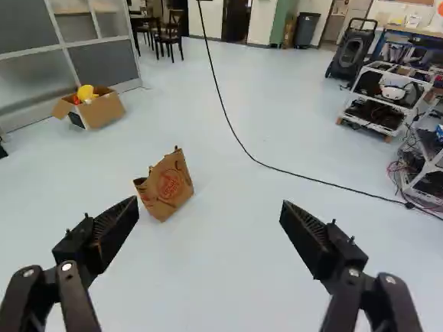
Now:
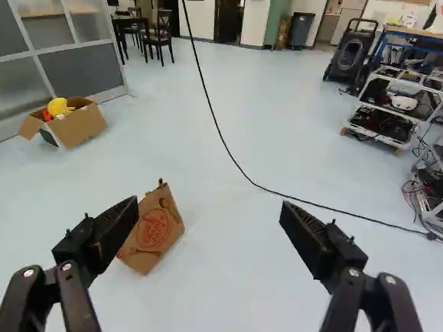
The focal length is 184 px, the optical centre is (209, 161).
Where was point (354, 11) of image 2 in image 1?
[359, 12]
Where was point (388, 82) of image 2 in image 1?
[380, 75]
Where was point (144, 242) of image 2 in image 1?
[163, 194]
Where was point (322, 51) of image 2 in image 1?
[327, 50]
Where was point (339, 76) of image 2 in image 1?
[340, 73]
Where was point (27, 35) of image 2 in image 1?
[59, 30]
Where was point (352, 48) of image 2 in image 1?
[353, 46]
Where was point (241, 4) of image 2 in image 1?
[248, 5]
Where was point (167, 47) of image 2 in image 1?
[177, 45]
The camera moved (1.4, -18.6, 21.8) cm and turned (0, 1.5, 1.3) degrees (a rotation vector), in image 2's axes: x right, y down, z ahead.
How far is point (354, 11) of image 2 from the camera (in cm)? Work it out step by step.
Match in image 1: (359, 12)
Lens distortion: too large to triangulate
Depth ≈ 500.5 cm
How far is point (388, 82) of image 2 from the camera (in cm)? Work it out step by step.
Match in image 1: (380, 75)
Lens distortion: too large to triangulate
Depth ≈ 170.3 cm
